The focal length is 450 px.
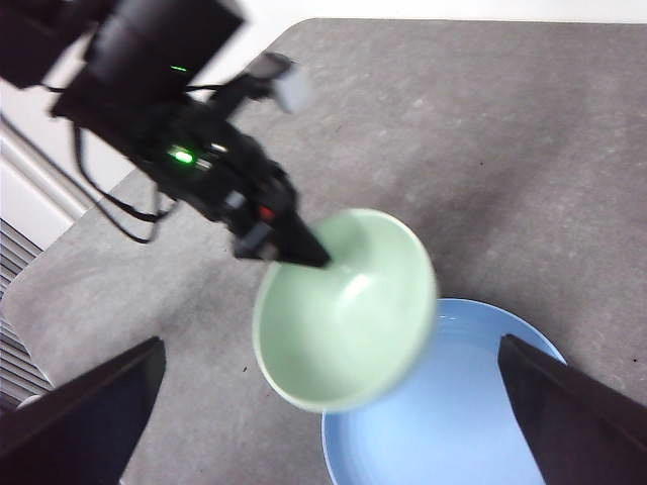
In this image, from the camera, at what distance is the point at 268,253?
0.322 metres

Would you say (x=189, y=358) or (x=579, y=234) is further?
(x=189, y=358)

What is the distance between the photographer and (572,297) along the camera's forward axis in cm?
40.3

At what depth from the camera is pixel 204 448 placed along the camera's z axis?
43.4 cm

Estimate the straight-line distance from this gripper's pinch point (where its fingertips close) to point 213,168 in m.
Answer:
0.194

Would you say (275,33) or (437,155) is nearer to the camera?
(437,155)

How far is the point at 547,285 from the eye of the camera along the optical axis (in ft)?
1.371

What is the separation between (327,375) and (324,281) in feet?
0.240

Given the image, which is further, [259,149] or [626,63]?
[626,63]

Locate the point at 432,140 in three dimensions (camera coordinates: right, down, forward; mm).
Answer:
(132, -131, 598)

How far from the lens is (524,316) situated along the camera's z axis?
407 mm

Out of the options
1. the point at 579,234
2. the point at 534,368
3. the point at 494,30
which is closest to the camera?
the point at 534,368

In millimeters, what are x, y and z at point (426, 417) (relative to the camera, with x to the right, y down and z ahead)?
(78, 146, 378)

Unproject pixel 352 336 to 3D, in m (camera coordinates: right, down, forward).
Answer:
(0.016, 0.074, 0.348)

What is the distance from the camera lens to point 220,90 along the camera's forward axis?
28.9 cm

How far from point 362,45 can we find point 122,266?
22.03 inches

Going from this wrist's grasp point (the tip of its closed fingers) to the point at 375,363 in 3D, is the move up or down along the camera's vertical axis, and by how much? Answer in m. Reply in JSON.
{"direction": "down", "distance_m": 0.058}

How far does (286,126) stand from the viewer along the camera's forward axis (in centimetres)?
74.8

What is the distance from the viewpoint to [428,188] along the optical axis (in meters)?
0.547

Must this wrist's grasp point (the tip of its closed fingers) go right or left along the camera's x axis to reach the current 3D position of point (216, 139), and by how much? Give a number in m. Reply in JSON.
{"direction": "left", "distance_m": 0.072}

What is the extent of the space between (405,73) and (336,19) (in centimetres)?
32.2

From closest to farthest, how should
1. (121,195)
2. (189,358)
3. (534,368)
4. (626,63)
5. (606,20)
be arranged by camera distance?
(534,368) < (189,358) < (626,63) < (606,20) < (121,195)

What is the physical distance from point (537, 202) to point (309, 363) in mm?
300

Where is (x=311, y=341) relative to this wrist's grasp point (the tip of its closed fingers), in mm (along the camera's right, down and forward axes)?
(-16, 48, 229)

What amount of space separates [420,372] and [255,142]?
245 millimetres

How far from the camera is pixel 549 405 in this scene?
0.319 ft

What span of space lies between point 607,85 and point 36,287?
833 mm
